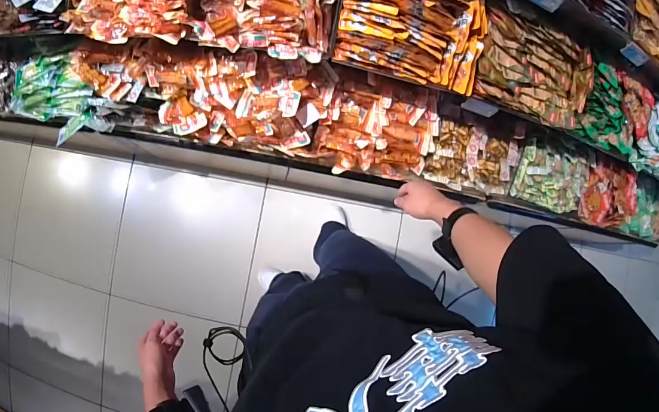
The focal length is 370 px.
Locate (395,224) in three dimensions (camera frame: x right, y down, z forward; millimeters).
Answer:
(298, 82, 1631)

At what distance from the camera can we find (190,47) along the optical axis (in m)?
0.750

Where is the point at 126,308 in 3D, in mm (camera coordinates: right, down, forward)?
(-882, 466, 1411)

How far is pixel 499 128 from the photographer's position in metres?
0.958

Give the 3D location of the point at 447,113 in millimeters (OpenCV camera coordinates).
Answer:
(324, -242, 939)

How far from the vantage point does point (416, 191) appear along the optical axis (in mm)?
686

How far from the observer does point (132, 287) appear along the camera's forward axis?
143.7 centimetres

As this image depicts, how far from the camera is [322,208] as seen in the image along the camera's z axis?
1488 millimetres

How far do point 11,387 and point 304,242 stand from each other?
5.778 ft

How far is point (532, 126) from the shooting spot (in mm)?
959

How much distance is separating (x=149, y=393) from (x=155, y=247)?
4.243 feet

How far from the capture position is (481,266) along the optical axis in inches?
20.56

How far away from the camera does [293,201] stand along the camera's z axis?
1497mm

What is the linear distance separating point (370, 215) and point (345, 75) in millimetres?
808

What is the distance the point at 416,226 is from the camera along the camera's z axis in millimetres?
1656
